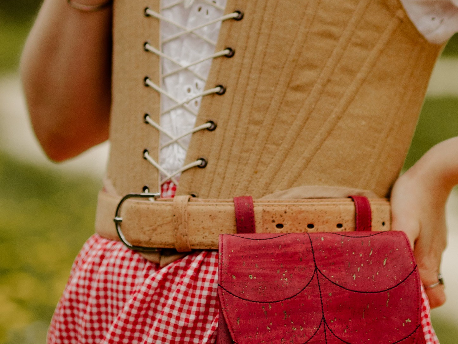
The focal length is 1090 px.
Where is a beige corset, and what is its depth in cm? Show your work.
Position in the image: (279, 70)
Opposite edges: (113, 109), (439, 47)
Apparent size = sqrt((439 - 113)^2 + (109 - 47)^2) = 332 px
Physical size: about 30.0 cm
Distance = focal length * physical size / apparent size = 1090 * 30.0 / 332 = 98.5 cm
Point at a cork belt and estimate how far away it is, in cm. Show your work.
Position in the image: (228, 217)
Opposite edges: (97, 222), (390, 213)
Apparent size = sqrt((390 - 97)^2 + (222 - 213)^2) = 293 px
Physical size: about 26.4 cm
Distance = focal length * physical size / apparent size = 1090 * 26.4 / 293 = 98.2 cm
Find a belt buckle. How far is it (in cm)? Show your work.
Position in the image: (120, 220)
Opposite edges: (130, 249), (146, 185)
Apparent size = sqrt((146 - 130)^2 + (249 - 185)^2) = 66 px
Physical size: about 6.2 cm
Distance = focal length * physical size / apparent size = 1090 * 6.2 / 66 = 102.4 cm
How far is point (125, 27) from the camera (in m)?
1.039
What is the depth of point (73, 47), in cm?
109.4
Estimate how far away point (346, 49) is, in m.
0.975
